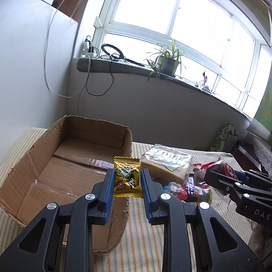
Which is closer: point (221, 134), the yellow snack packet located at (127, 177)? the yellow snack packet located at (127, 177)
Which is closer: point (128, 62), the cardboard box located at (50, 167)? the cardboard box located at (50, 167)
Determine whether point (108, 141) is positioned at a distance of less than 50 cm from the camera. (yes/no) yes
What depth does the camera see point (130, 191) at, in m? around 0.10 m
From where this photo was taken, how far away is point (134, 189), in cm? around 11 cm
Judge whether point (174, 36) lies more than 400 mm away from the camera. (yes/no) yes
